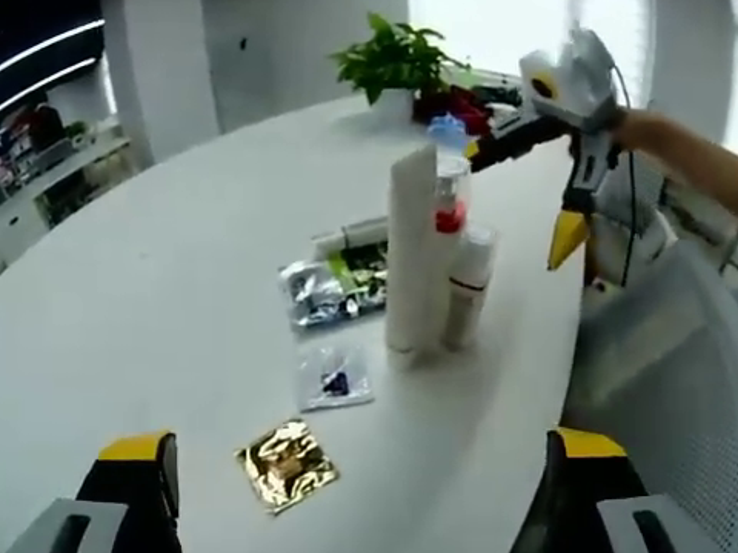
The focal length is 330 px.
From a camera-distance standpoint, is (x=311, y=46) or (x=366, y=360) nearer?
(x=366, y=360)

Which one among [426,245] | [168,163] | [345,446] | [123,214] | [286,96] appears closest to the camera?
[426,245]

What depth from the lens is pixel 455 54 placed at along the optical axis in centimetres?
180.8

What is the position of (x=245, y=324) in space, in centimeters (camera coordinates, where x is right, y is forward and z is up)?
(-13.0, 32.2, -5.0)

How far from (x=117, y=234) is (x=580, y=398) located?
2.549 ft

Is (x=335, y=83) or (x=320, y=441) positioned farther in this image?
(x=335, y=83)

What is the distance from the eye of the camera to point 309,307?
337 mm

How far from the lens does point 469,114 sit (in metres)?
0.854

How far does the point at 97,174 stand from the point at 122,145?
1.226 meters

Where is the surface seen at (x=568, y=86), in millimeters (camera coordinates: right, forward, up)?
(155, 186, 149)

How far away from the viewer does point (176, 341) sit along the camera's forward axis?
0.303 m

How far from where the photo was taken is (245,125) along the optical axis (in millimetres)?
2872

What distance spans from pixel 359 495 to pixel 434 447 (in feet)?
0.223

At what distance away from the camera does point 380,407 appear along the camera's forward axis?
0.821 ft

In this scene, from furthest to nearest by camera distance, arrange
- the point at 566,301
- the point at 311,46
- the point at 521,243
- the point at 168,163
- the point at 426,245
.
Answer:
the point at 311,46, the point at 168,163, the point at 521,243, the point at 566,301, the point at 426,245

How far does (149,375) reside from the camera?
0.267m

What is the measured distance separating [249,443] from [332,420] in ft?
0.233

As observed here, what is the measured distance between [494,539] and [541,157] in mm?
890

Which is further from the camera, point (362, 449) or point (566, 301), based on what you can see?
point (566, 301)

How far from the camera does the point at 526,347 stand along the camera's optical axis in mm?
291

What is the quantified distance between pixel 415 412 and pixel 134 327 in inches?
13.17

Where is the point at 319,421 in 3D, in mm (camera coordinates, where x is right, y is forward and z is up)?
(-39, 240, -116)

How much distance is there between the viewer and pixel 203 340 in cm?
30.5
